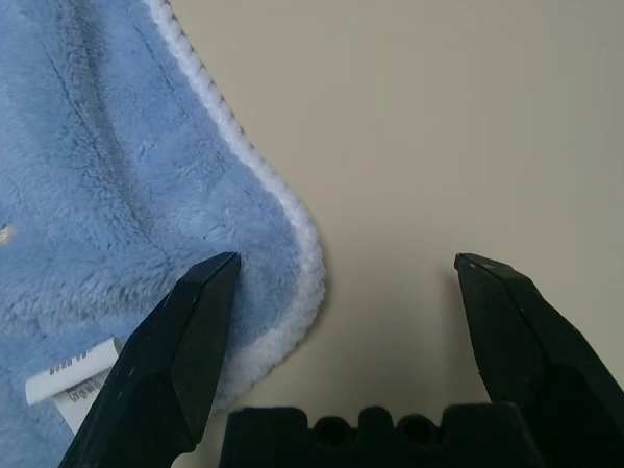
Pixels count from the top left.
Q1. How far away from the viewer does the spot at pixel [525, 373] sit?
A1. 8.2 centimeters

Q2. the depth at the spot at pixel [33, 395]?
A2. 9.5 centimeters

Q3. From the camera, how far is the spot at pixel [443, 373]?
A3. 13.5 centimeters

Q4. From where this photo was taken, how far away is the spot at pixel [413, 362]?
A4. 13.3 centimeters

